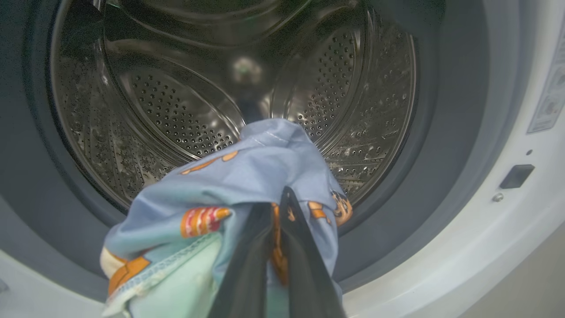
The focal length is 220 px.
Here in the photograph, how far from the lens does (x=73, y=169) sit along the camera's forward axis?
0.164m

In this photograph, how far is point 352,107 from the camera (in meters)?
0.462

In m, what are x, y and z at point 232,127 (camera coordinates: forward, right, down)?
(0.449, -0.102, -0.051)

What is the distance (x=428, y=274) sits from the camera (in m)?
0.218

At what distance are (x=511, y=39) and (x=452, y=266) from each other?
0.709 feet

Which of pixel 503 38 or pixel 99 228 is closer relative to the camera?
pixel 503 38

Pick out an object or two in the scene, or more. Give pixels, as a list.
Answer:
- drum [177, 110]
- clothes [247, 163]

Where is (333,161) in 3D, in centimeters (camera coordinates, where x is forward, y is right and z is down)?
(46.4, 11.1, 1.9)

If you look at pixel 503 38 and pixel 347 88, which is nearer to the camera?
pixel 503 38

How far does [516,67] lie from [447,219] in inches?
4.76

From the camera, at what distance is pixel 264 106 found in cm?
42.5

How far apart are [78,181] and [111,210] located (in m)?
0.038

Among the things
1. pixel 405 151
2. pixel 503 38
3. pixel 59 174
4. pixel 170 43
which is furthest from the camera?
pixel 170 43

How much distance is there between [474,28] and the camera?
10.8 cm

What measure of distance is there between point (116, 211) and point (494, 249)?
36.5 centimetres

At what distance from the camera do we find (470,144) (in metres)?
0.146

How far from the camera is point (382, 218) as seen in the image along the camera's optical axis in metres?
0.224

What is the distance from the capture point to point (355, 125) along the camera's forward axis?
0.453m
